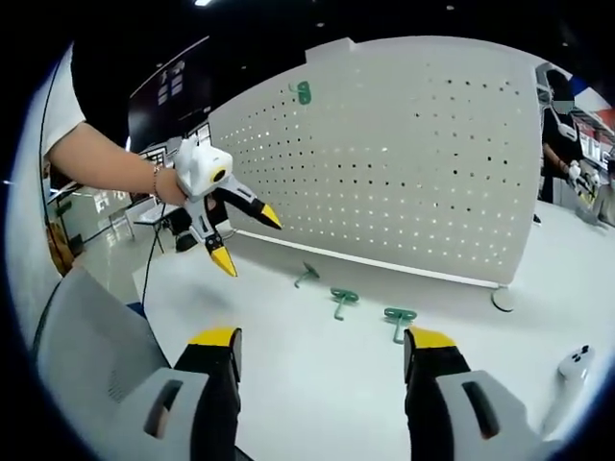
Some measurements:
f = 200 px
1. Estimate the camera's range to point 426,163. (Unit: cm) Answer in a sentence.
Its depth is about 24.2 cm.
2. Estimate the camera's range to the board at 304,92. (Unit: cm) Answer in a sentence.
Its depth is about 28.4 cm.
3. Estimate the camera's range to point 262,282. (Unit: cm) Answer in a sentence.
Its depth is about 35.6 cm.
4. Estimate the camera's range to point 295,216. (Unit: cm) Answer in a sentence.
Its depth is about 42.3 cm.
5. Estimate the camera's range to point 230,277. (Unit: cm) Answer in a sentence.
Its depth is about 38.1 cm.
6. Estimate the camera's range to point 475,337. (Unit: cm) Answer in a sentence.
Its depth is about 18.0 cm.
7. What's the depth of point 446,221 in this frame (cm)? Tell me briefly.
Somewhere near 25.9 cm.
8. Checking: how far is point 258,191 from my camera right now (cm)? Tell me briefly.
Estimated at 45.3 cm.
